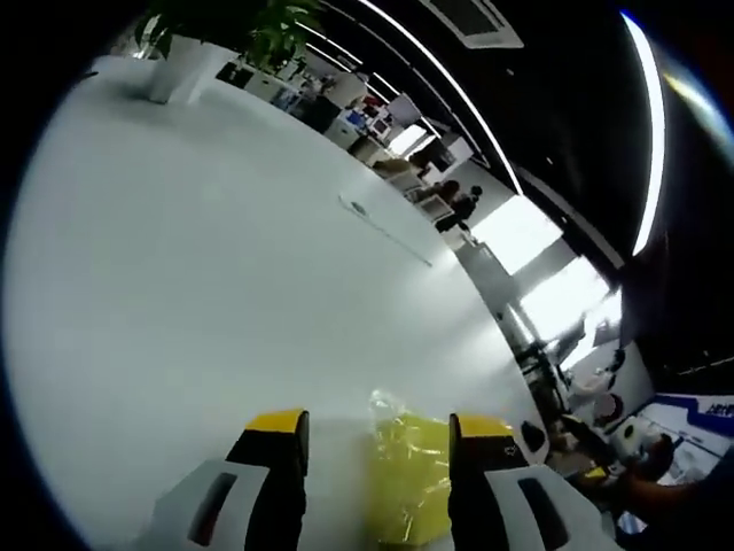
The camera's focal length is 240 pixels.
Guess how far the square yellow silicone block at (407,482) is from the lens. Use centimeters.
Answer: approximately 14.8 cm
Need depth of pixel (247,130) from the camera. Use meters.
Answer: approximately 0.317 m
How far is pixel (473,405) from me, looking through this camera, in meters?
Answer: approximately 0.305 m
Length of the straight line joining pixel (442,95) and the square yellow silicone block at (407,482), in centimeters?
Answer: approximately 596.3 cm
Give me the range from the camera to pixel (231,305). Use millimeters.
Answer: approximately 139 mm
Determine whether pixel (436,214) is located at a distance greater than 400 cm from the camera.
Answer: nope
